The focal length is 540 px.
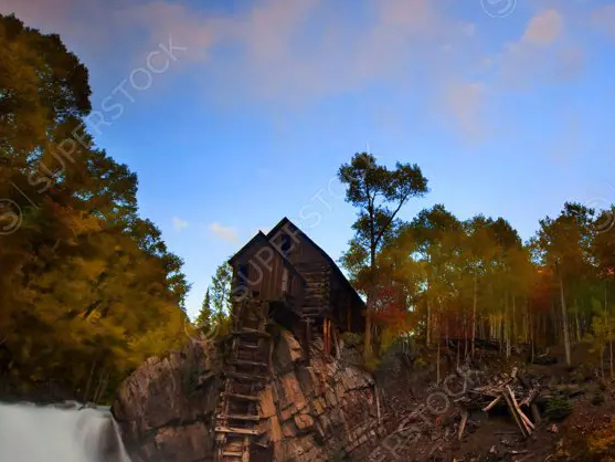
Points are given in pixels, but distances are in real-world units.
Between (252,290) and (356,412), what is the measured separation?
955 centimetres

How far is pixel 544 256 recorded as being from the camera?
32793 mm

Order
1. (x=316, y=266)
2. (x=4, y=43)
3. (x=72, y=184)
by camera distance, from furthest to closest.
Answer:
(x=316, y=266) → (x=72, y=184) → (x=4, y=43)

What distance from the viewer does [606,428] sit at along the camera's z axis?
1379cm

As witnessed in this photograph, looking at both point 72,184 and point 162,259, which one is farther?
point 162,259

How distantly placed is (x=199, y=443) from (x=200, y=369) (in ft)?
10.2

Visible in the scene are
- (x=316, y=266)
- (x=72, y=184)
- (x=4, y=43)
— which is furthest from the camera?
(x=316, y=266)

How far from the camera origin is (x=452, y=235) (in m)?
37.6

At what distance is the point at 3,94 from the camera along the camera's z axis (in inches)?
857

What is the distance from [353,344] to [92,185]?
16631 millimetres

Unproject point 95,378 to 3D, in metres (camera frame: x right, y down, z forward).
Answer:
(-10.66, 7.65, 29.04)

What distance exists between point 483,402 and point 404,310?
1208 centimetres

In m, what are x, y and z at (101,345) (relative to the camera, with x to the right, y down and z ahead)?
(-9.06, 5.20, 25.44)

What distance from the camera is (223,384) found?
77.6 ft

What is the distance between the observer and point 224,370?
23875 millimetres

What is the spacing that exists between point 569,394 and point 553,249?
11523mm

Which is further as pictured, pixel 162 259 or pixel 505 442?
pixel 162 259

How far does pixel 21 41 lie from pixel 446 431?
24222 millimetres

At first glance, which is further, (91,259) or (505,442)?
(91,259)

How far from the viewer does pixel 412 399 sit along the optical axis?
1194 inches

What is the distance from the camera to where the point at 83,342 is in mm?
24659

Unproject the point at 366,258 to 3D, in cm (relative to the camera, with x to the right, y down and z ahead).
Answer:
(438, 203, 3908)

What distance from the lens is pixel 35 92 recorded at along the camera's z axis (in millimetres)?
21927
